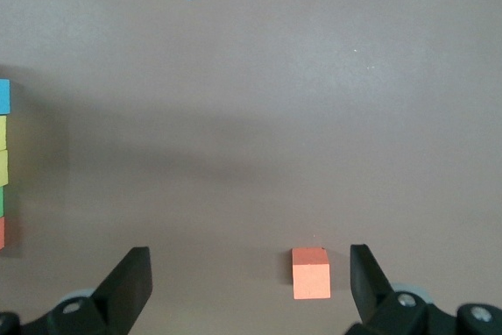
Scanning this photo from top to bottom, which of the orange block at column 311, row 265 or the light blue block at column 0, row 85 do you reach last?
the orange block
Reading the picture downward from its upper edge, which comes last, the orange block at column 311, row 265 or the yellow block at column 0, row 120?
the orange block
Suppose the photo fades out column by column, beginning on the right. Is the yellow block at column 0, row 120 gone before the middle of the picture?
no
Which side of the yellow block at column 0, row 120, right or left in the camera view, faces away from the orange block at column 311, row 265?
left
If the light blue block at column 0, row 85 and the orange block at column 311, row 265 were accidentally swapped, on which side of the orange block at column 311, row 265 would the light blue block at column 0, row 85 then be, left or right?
right
